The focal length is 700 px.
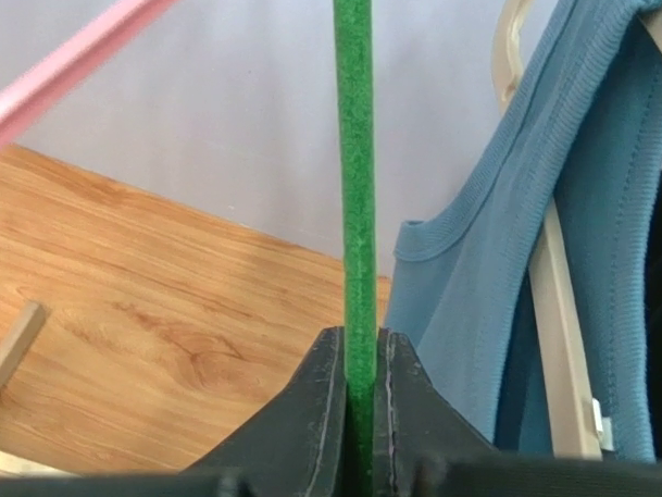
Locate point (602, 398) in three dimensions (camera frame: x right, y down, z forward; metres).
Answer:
(0.085, 0.047, 0.215)

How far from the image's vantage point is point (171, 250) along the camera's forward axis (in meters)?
0.689

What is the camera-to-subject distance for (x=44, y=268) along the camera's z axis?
65.3 centimetres

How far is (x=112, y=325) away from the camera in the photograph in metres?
0.631

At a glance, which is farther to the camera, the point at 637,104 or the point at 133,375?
the point at 133,375

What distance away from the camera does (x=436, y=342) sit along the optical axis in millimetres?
318

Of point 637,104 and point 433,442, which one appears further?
point 637,104

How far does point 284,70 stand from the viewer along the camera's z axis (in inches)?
21.85

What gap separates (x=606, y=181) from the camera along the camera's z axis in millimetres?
235

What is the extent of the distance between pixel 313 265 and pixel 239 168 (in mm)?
125

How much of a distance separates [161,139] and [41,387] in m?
0.243

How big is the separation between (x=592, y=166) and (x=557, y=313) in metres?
0.053

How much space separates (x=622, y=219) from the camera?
0.223 metres

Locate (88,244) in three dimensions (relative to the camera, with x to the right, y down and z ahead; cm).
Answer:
(-23.0, -0.4, 67.5)

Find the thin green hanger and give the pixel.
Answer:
(350, 122)

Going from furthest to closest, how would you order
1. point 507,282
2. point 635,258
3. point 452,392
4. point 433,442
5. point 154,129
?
point 154,129 > point 452,392 > point 507,282 > point 635,258 > point 433,442

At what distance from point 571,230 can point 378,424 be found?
0.176 metres

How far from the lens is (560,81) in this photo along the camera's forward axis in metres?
0.246
